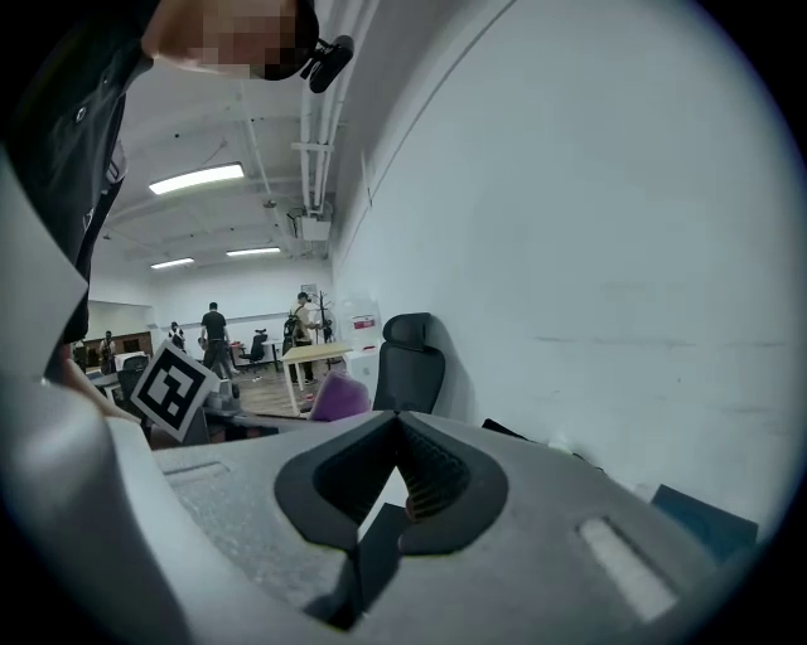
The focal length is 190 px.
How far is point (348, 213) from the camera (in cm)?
231.8
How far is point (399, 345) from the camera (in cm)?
99.1
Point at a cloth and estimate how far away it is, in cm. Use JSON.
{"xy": [337, 397], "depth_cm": 19.3}
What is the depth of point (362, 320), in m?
1.56
